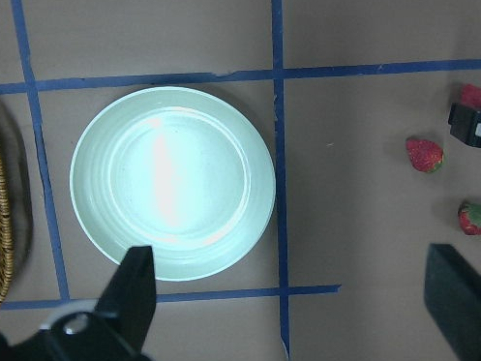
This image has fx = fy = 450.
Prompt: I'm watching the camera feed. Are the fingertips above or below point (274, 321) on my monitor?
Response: Above

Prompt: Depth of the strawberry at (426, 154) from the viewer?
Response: 0.437 m

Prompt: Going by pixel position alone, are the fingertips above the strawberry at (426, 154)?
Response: No

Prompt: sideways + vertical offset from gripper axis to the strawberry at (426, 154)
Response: Right: 0.146 m, down: 0.026 m

